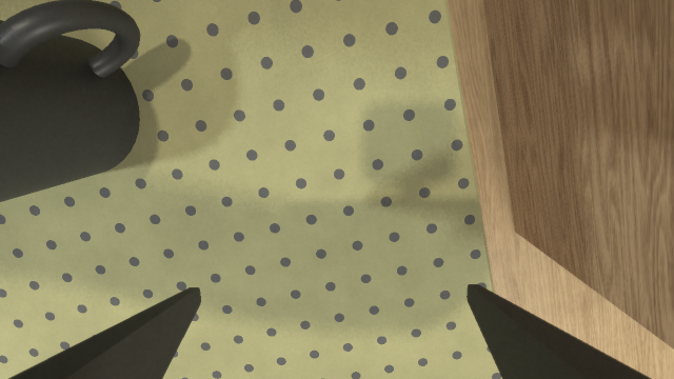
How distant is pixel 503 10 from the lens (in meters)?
0.734

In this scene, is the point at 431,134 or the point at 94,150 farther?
the point at 431,134

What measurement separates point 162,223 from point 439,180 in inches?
6.65

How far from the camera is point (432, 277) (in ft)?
0.717

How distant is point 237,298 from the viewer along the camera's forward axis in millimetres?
224

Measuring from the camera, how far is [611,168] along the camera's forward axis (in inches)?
21.05

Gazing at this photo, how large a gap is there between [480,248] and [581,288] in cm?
102.4

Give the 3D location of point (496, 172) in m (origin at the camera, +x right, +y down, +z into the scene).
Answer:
(0.421, -0.046, 0.916)

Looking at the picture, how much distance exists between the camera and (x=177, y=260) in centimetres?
21.8

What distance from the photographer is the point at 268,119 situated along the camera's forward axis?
19.6cm

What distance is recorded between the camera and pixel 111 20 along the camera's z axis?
0.133 m

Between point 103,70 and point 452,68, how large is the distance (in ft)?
0.579

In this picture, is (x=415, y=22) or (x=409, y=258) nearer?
(x=415, y=22)

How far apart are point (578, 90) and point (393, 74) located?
1.743 feet

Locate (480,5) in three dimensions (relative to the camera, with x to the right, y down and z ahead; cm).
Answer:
(34.0, -43.5, 82.1)

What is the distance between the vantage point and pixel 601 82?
1.678 feet
